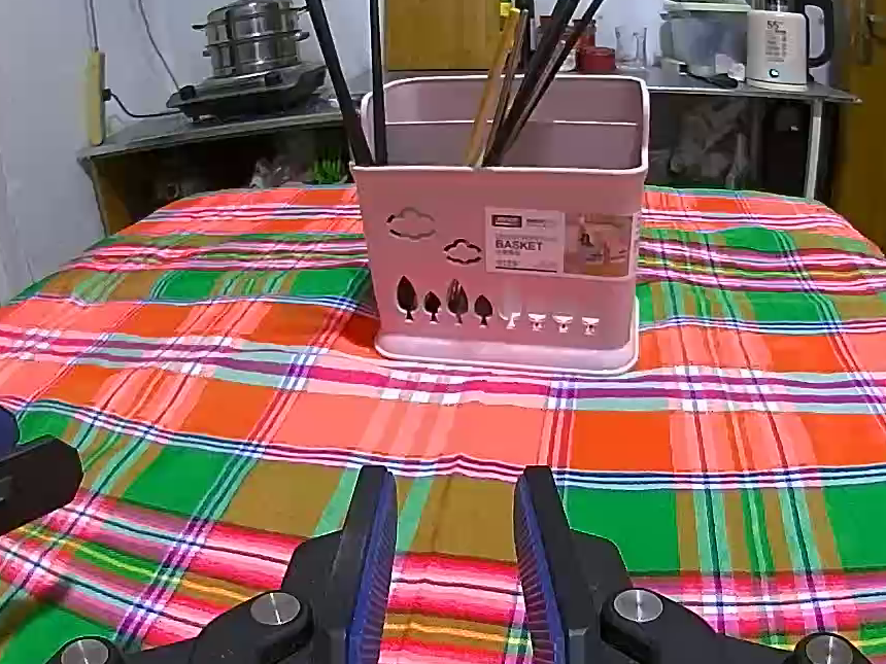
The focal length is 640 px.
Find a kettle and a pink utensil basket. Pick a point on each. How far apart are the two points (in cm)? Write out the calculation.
Kettle: at (777, 24), depth ~ 110.0 cm
Pink utensil basket: at (497, 266), depth ~ 31.2 cm
Gap across the image ~ 90.6 cm
Depth gap = 110.0 - 31.2 = 78.8 cm
Distance = sqrt(gap across the image**2 + depth gap**2) = sqrt(90.6**2 + 78.8**2) = 120.1 cm
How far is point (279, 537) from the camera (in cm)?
23.4
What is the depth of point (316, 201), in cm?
64.7
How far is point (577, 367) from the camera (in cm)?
32.4
